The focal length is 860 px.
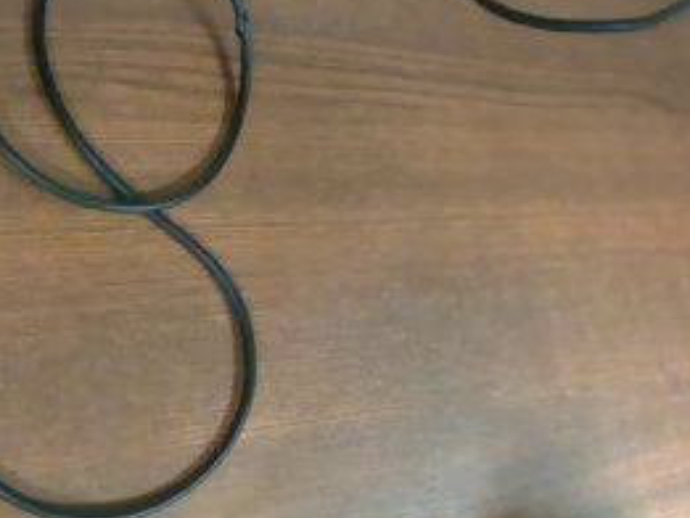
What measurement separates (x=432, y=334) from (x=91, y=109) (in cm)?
21.6

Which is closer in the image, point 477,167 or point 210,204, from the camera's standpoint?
point 210,204

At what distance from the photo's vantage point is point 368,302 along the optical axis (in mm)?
462

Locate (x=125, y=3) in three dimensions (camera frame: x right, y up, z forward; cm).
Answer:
(-11.0, 12.7, 42.9)

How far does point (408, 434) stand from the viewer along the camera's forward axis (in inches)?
17.87

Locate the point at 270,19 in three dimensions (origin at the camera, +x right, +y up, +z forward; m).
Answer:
(-0.042, 0.129, 0.477)

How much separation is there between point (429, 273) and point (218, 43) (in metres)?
0.17

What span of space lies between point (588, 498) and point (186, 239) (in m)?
0.28

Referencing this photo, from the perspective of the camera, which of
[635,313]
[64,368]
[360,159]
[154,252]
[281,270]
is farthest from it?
[635,313]

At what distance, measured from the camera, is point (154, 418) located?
0.38 m

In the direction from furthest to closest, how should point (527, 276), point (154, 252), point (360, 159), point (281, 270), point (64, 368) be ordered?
point (527, 276), point (360, 159), point (281, 270), point (154, 252), point (64, 368)

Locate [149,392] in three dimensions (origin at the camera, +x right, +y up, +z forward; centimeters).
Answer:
(-9.0, -6.1, 38.1)

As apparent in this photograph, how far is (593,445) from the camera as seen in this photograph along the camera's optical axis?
0.53 m

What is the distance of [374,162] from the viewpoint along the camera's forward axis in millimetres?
490

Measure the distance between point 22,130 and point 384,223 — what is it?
7.85 inches

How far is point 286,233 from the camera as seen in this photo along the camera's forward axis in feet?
1.46

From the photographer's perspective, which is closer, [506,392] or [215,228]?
[215,228]

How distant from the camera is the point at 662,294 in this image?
59.7 cm

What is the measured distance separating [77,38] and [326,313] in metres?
0.18

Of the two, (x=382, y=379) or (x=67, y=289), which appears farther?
(x=382, y=379)

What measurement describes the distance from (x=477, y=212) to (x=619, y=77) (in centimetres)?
18.3

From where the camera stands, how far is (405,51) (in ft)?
1.72

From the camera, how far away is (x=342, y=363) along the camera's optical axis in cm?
44.3
